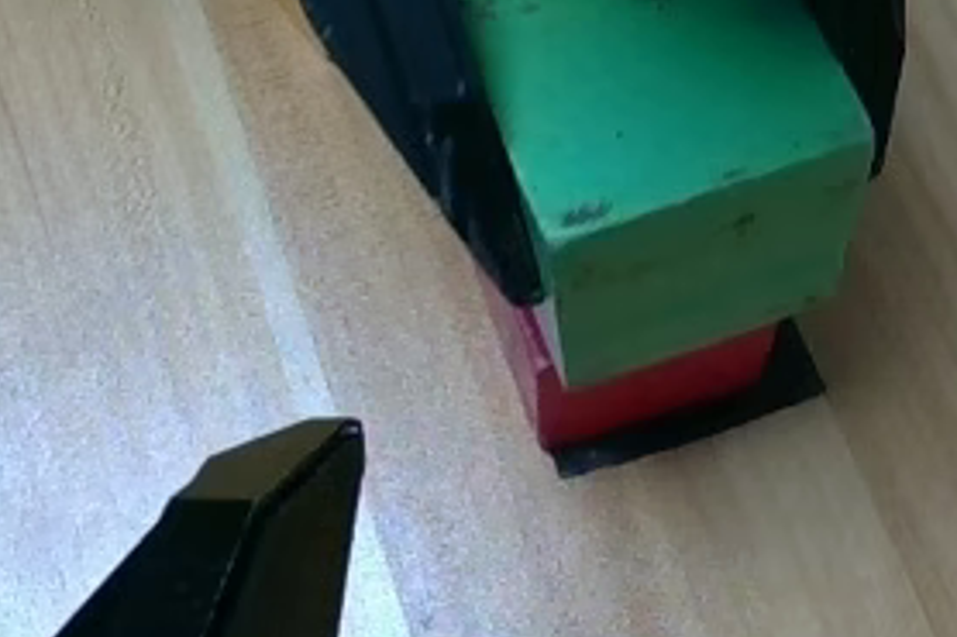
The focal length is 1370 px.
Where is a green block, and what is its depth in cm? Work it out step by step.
Pixel: (686, 129)
Opposite edges: (519, 180), (845, 81)
Size in the image = √((845 − 519)² + (180 − 81)²) = 341 px
True size ≈ 4.0 cm
Distance from the camera = focal length × true size / size in the image = 1370 × 4.0 / 341 = 16.1 cm
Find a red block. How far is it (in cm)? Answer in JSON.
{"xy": [631, 408], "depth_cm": 22.4}
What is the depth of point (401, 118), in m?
0.149
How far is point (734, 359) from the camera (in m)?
0.221
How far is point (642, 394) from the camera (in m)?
0.221
